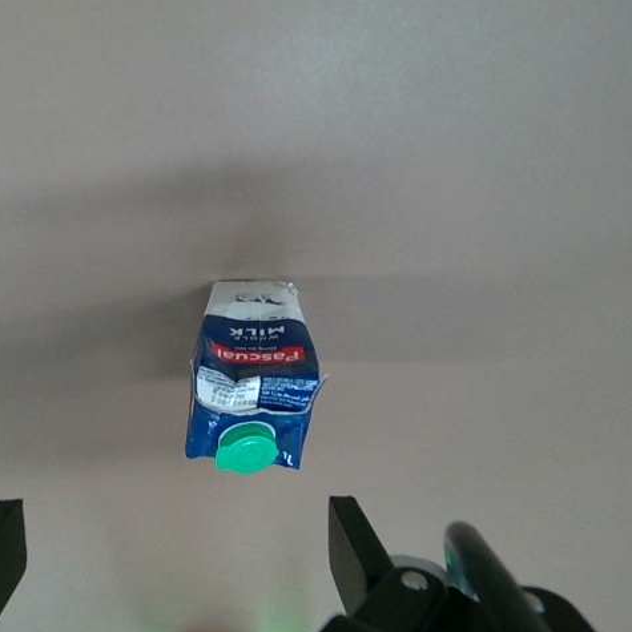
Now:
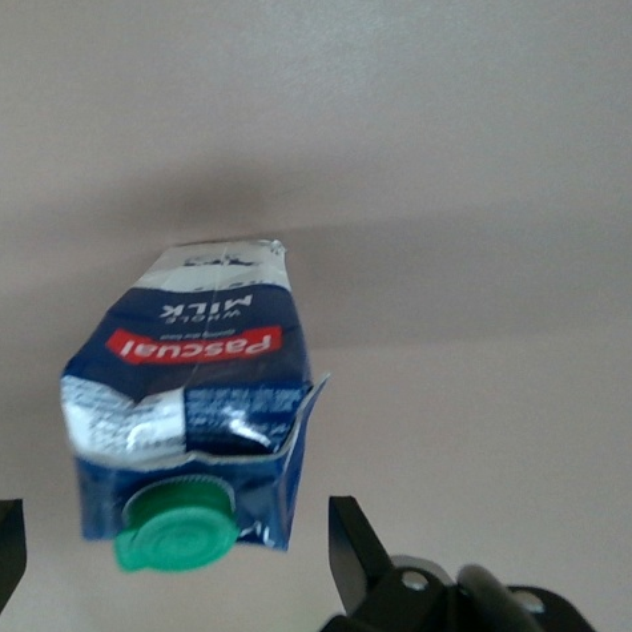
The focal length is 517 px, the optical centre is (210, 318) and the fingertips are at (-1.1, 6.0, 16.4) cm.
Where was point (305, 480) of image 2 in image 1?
[308, 440]
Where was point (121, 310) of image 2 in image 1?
[207, 330]
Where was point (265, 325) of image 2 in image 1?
[294, 345]
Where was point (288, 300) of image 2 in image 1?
[305, 330]
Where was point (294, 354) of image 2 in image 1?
[312, 363]
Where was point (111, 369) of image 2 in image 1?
[218, 364]
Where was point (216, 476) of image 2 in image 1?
[268, 423]
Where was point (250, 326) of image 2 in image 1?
[286, 345]
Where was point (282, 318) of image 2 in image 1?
[303, 342]
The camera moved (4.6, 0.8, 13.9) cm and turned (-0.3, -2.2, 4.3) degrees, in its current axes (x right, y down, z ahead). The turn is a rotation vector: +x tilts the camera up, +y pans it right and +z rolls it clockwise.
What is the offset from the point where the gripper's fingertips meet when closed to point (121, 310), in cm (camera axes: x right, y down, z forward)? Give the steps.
Match in image 1: (207, 330)
Lens distortion: small
Corrected for the turn = (207, 330) rotated by (0.3, 2.2, -4.3) degrees = (228, 327)
Parallax in x = 228 − 121 = 107 px
Pixels from centre = 228 − 210 = 18 px
Depth = (focal length × move right − pixels from centre × move ahead) / parallax = (517 × 4.6 − 18 × 13.9) / 107 = (2378.2 − 250.2) / 107 = 2128 / 107 = 19.9 cm
Right of the camera = (x − centre x) × depth / focal length = (121 − 210) × 19.9 / 517 = -3.4 cm
Down from the camera = (y − centre y) × depth / focal length = (310 − 318) × 19.9 / 517 = -0.3 cm
From the fingertips = (right, down, depth) − fingertips = (-3.4, -0.3, 19.9) − (-1.1, 6.0, 16.4) = (-2.3, -6.3, 3.5) cm
Is that point where the fingertips would close? no
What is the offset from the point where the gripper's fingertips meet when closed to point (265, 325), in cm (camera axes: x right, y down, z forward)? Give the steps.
Match in image 1: (294, 345)
Lens distortion: small
Corrected for the turn = (294, 345) rotated by (0.3, 2.2, -4.3) degrees = (316, 335)
Parallax in x = 316 − 265 = 51 px
Pixels from centre = 316 − 210 = 106 px
Depth = (focal length × move right − pixels from centre × move ahead) / parallax = (517 × 4.6 − 106 × 13.9) / 51 = (2378.2 − 1473.4) / 51 = 904.8 / 51 = 17.7 cm
Right of the camera = (x − centre x) × depth / focal length = (265 − 210) × 17.7 / 517 = 1.9 cm
Down from the camera = (y − centre y) × depth / focal length = (325 − 318) × 17.7 / 517 = 0.2 cm
From the fingertips = (right, down, depth) − fingertips = (1.9, 0.2, 17.7) − (-1.1, 6.0, 16.4) = (3.0, -5.8, 1.3) cm
Is that point where the fingertips would close? no
